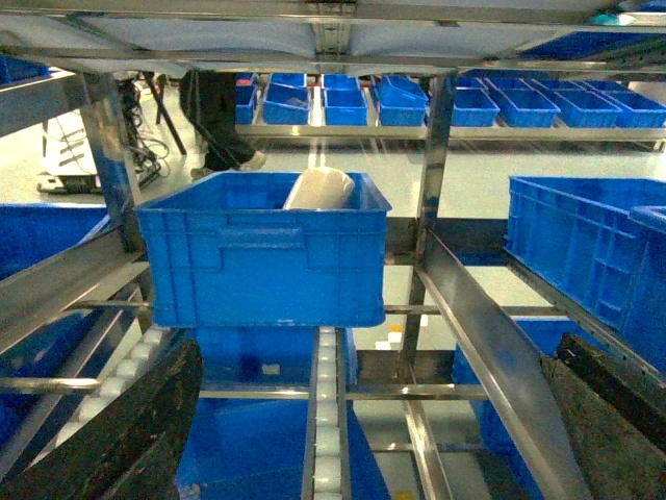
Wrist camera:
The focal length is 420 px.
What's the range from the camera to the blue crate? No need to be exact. 53cm or so.
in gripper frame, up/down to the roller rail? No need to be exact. That's 29cm down, gripper frame.
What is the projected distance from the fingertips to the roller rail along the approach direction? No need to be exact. 22cm more.
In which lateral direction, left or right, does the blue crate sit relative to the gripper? Left, as far as I can tell.
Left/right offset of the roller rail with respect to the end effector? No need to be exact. 2cm left, more or less.
